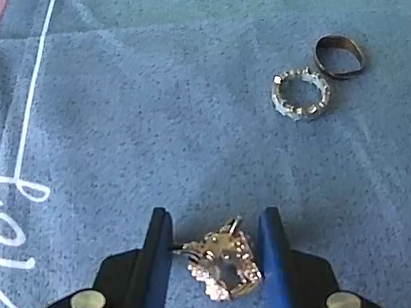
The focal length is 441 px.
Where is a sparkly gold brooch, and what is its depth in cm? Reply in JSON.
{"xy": [223, 263], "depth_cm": 12.2}
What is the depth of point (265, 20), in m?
0.191
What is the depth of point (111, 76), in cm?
17.7
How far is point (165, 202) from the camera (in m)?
0.141
